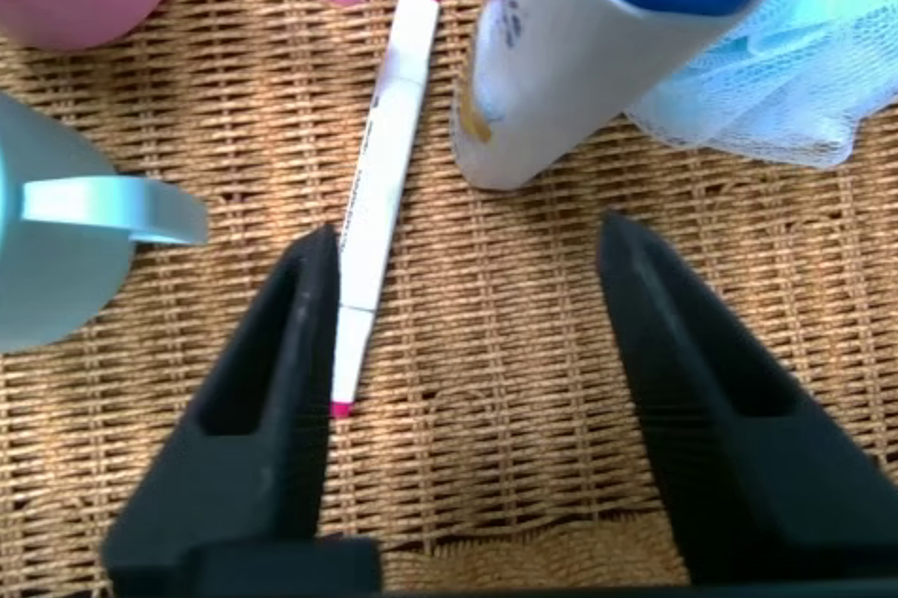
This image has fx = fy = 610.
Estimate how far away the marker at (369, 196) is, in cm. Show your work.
Physical size: about 1.8 cm
Endpoints: (351, 192), (401, 203)
Apparent size = sqrt((401 - 351)^2 + (203 - 192)^2) = 51 px
Distance = focal length * physical size / apparent size = 610 * 1.8 / 51 = 21.5 cm
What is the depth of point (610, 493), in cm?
22.3
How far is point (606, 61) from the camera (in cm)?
9.9
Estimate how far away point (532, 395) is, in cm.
22.3
